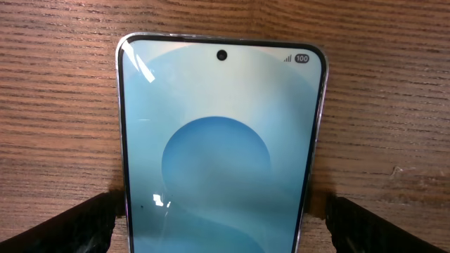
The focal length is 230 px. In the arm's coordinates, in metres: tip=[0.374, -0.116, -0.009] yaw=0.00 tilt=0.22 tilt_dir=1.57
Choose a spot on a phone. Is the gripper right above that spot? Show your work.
Phone: pixel (221, 95)
Going straight down, the gripper lands at: (223, 207)
Offset right in the image ≈ -0.001 m
Offset up in the image ≈ 0.046 m
Image right, in the arm's axes = (cos(yaw), sin(yaw)) = (cos(0.00), sin(0.00)) = (1.000, 0.000)
Image up, in the arm's axes = (-sin(yaw), cos(yaw)) = (0.000, 1.000)
Move = offset right * image right + offset up * image up = -0.001 * (1.000, 0.000) + 0.046 * (0.000, 1.000) = (-0.001, 0.046) m
Target = tip + move = (0.374, -0.116) + (-0.001, 0.046) = (0.373, -0.070) m
Length of the move = sqrt((-0.001)^2 + 0.046^2) = 0.046 m
Lined up (within 0.02 m)? 0.046 >= 0.02, so no
